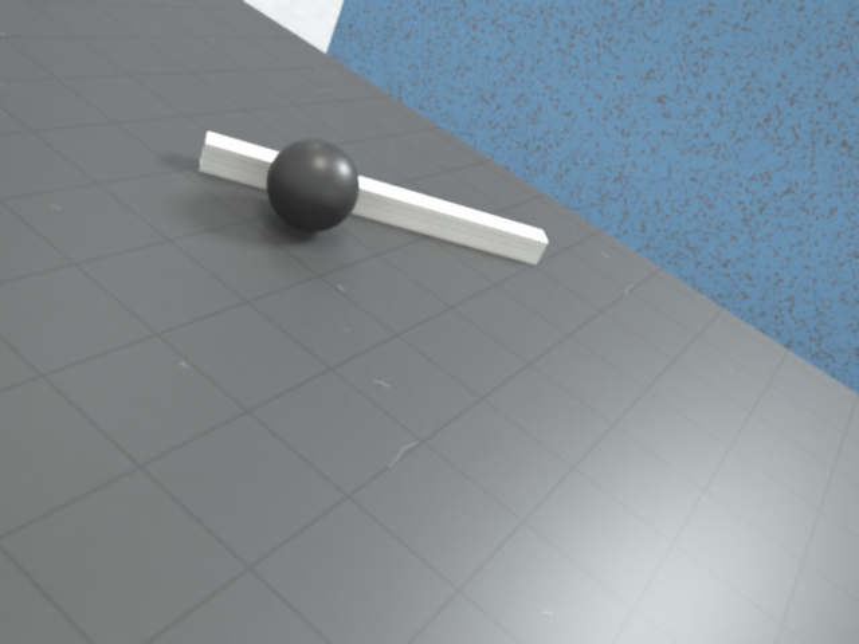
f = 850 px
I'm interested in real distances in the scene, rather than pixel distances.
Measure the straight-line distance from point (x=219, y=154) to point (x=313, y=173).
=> 2.4 in.
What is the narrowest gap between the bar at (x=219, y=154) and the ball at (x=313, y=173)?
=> 0.2 in.
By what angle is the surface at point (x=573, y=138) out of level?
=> 90 degrees.
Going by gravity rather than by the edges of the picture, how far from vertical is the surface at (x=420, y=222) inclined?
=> 0 degrees.
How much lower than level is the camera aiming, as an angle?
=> 30 degrees.
